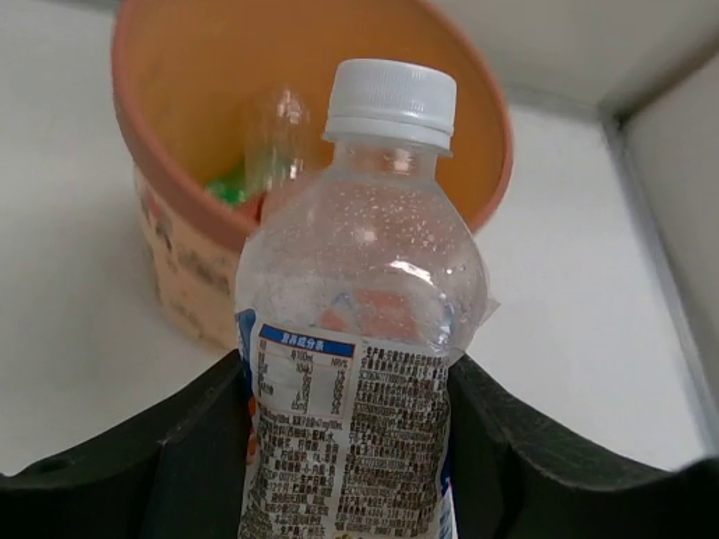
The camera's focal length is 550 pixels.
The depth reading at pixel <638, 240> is 75.8cm.
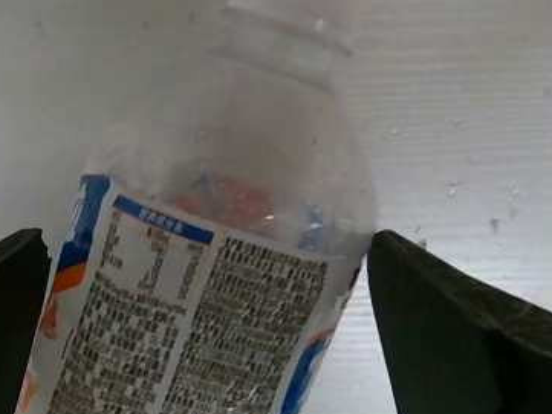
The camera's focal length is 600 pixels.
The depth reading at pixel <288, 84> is 17.6cm.
